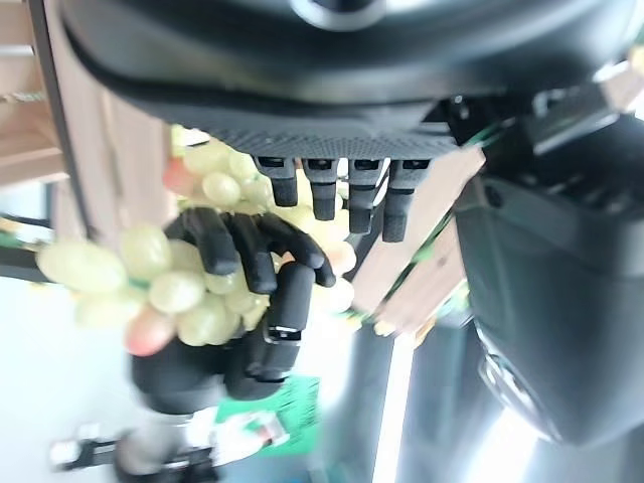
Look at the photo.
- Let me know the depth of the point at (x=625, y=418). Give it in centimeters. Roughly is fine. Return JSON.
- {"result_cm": 6}
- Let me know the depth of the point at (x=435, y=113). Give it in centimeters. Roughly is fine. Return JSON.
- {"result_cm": 6}
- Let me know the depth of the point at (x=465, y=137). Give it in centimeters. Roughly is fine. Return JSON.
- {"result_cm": 6}
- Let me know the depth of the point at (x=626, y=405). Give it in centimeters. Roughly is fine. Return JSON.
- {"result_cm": 6}
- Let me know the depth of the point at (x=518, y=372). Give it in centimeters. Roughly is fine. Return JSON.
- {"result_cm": 7}
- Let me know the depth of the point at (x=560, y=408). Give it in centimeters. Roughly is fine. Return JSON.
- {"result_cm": 7}
